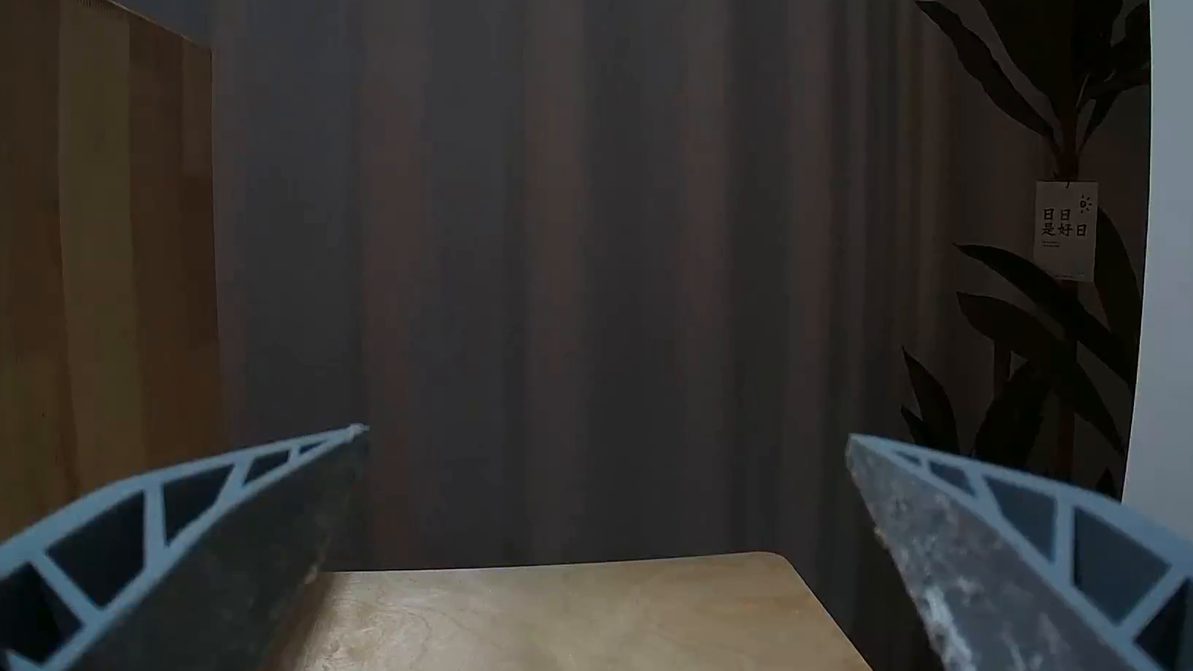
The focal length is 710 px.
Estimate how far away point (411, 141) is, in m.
1.01
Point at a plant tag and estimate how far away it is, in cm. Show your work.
Pixel: (1061, 203)
Opposite edges: (1062, 279), (1067, 181)
Apparent span = sqrt((1067 - 1062)^2 + (279 - 181)^2) = 98 px
Actual span: about 12.5 cm
Depth = focal length * actual span / apparent span = 710 * 12.5 / 98 = 90.6 cm
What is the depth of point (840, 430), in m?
1.11
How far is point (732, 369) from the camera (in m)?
1.08
